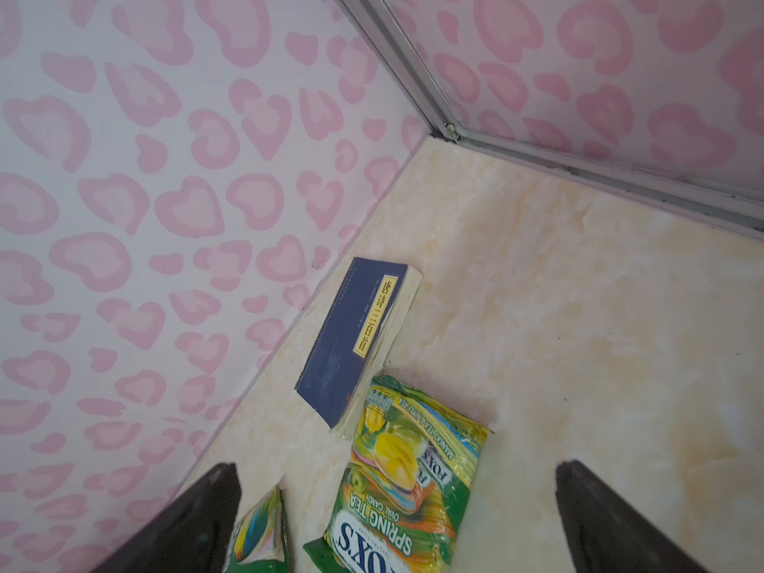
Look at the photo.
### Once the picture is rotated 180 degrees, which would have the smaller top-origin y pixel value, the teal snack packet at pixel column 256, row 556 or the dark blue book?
the teal snack packet

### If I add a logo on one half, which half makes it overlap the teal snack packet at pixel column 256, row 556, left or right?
left

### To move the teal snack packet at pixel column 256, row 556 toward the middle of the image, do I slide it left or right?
right

